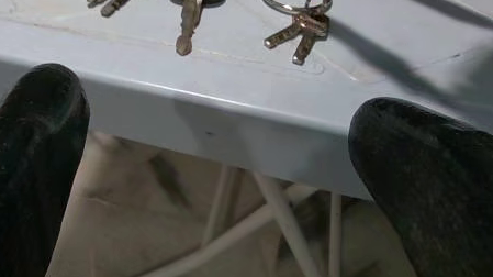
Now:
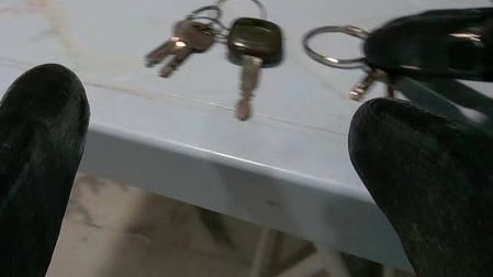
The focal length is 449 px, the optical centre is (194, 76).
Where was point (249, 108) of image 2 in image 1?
[190, 44]
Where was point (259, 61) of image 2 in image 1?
[200, 0]
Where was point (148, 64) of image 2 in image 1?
[90, 4]
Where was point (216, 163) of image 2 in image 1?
[157, 95]
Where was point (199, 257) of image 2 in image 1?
[156, 217]
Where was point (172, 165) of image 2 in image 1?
[114, 100]
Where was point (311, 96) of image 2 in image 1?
[251, 32]
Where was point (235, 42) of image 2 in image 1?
out of view
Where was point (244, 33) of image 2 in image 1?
out of view
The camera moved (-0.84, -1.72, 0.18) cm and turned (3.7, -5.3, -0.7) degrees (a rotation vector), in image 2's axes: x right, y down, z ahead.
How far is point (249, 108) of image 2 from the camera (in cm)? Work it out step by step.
Same point in image 1: (190, 44)
Lens distortion: small
Corrected for the turn = (190, 44) rotated by (-3.7, 5.3, 0.7) degrees = (232, 73)
Shift in y = 73 - 108 = -35 px
Pixels from centre = 73 - 76 = -3 px
Depth = (focal length * move down - pixels from centre * move ahead) / shift = (449 * (-1.72) - (-3) * 0.18) / (-35) = (-772.28 - (-0.54)) / (-35) = -771.74 / (-35) = 22.0 cm
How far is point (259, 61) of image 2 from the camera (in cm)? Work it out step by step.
Same point in image 1: (200, 0)
Lens distortion: small
Corrected for the turn = (200, 0) rotated by (-3.7, 5.3, 0.7) degrees = (242, 30)
Shift in y = 30 - 61 = -31 px
Pixels from centre = 30 - 76 = -46 px
Depth = (focal length * move down - pixels from centre * move ahead) / shift = (449 * (-1.72) - (-46) * 0.18) / (-31) = (-772.28 - (-8.28)) / (-31) = -764 / (-31) = 24.6 cm
